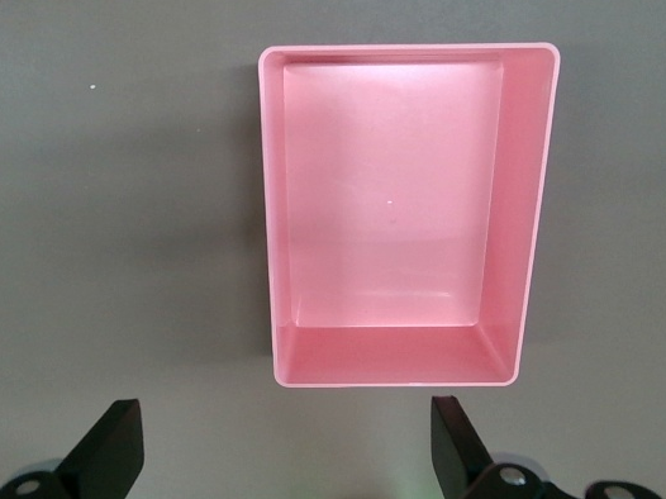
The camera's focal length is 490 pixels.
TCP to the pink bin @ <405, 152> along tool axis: 36 cm
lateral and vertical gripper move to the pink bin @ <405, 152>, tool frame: Right 10 cm, then up 10 cm
